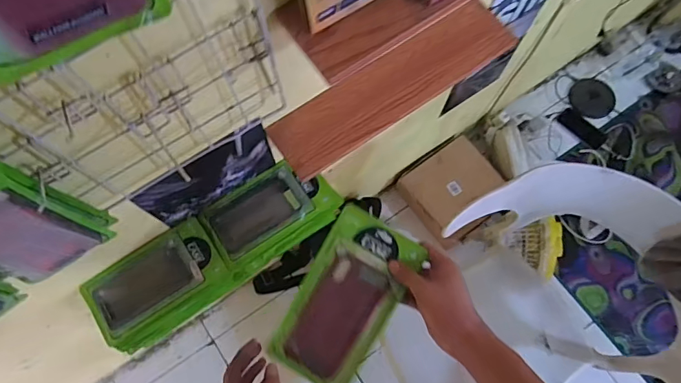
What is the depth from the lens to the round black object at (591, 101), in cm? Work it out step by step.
Opposite edges: (567, 98), (615, 98)
Actual size across the view ≈ 16.7 cm
Apparent size = 615 - 567 = 48 px
Focal length ≈ 450 px
Depth = focal length * actual size / apparent size = 450 * 16.7 / 48 = 156.6 cm
